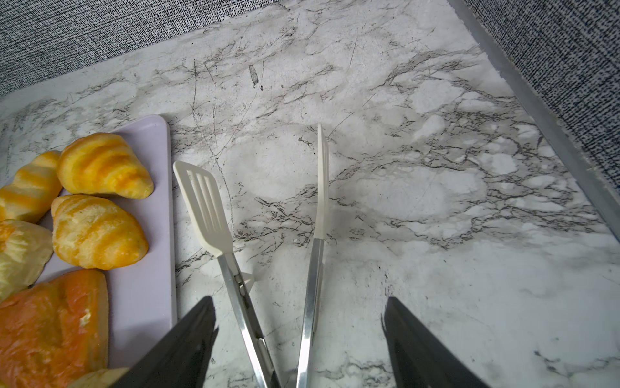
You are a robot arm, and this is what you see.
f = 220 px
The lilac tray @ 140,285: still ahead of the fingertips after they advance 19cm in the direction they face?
no
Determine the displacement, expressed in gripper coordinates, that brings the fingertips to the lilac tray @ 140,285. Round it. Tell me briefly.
It's 17cm to the left, 10cm down and 10cm forward.
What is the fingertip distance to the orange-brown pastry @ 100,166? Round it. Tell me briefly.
Around 29cm, I'd say.
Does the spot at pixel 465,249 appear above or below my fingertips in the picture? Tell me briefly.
In the picture, the spot at pixel 465,249 is above the fingertips.
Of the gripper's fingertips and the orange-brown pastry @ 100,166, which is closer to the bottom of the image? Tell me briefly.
The gripper's fingertips are closer to the bottom edge than the orange-brown pastry @ 100,166.
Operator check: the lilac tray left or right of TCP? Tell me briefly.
Left, that's it.
